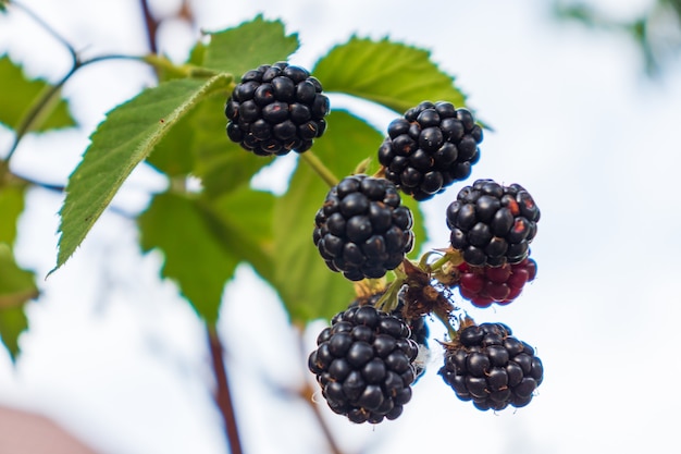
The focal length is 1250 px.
Query: Can you estimate how far the cluster of berries near (385, 238) is from the surface at (482, 204) (cm)? No need to be exact.
Result: 2 cm
Query: which of the cluster of berries near (385, 238) and the surface at (313, 303) does the camera see from farther away
A: the cluster of berries near (385, 238)
B: the surface at (313, 303)
Result: B
Query: From the surface at (313, 303), how far is the surface at (505, 338)?
A: 9 cm
B: 2 cm
C: 5 cm
D: 3 cm
Result: A
